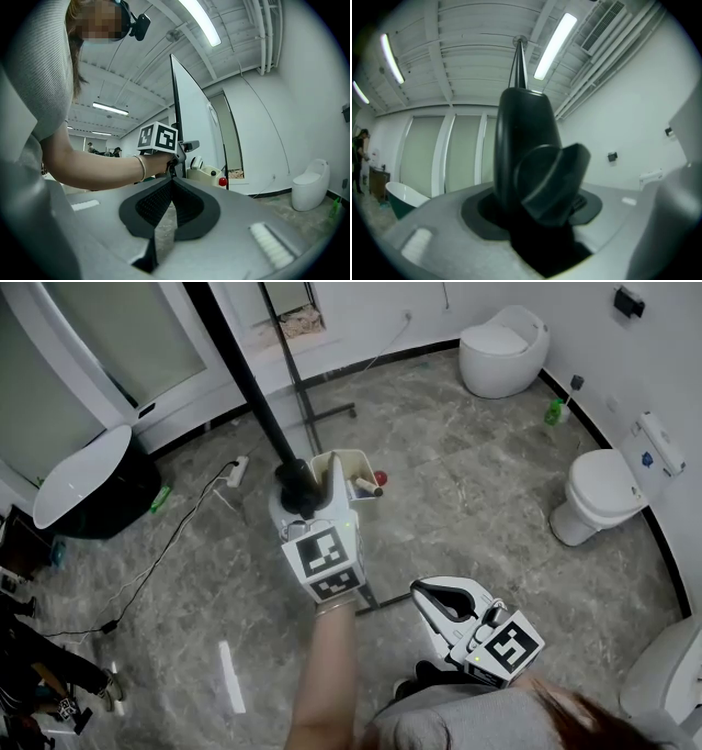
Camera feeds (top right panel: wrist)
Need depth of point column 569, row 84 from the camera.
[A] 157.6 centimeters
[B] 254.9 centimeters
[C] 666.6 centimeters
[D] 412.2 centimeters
[A] 157.6 centimeters
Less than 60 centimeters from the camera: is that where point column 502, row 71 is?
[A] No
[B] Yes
[A] No
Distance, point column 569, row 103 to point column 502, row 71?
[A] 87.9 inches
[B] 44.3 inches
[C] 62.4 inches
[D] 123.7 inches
[C] 62.4 inches
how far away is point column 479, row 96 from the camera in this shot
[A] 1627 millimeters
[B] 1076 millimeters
[A] 1627 millimeters
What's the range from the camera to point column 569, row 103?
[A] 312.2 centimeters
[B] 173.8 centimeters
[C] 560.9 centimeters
[B] 173.8 centimeters
